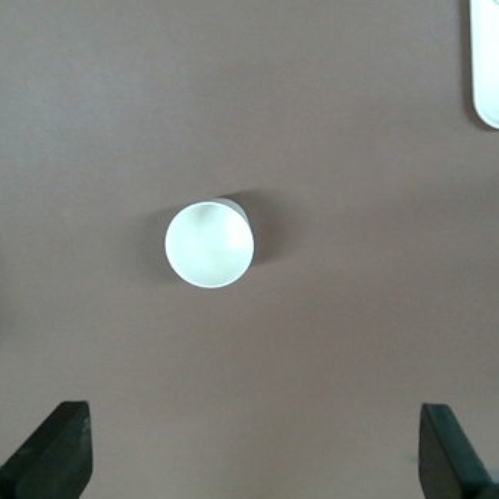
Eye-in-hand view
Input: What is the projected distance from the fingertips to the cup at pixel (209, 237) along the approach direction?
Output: 32.3 cm
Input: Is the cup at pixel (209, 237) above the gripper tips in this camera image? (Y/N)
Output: Y
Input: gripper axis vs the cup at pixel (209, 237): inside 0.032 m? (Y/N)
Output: N
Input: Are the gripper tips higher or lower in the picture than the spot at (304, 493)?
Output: higher
